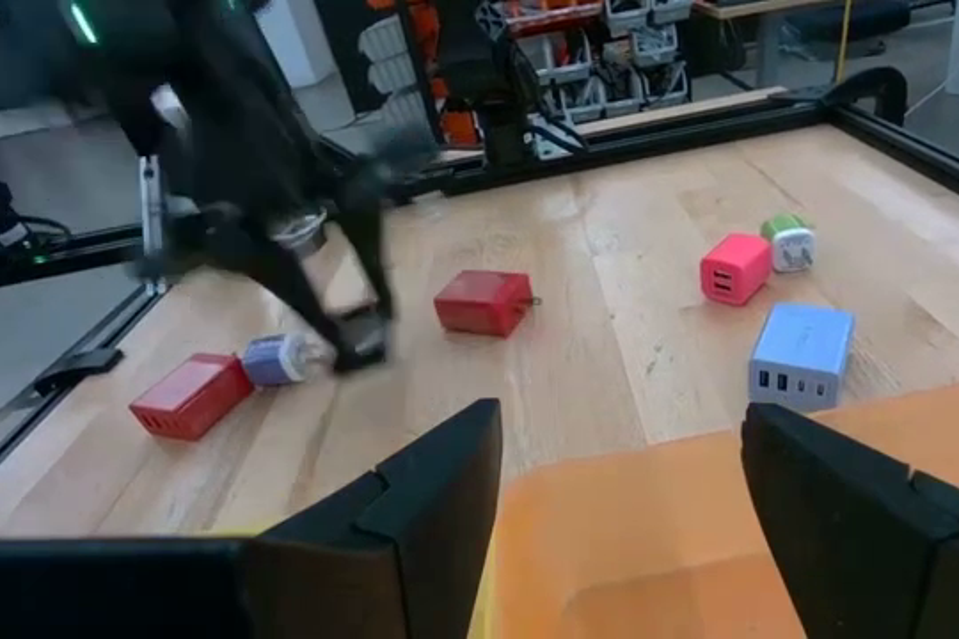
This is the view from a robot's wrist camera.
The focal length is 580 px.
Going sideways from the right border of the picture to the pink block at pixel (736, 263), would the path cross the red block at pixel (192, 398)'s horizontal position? No.
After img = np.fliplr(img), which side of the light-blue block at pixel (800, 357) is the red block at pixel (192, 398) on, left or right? Right.
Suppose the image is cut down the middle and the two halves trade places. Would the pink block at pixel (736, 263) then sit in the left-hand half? Yes.
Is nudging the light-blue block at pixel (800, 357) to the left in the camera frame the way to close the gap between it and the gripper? Yes.
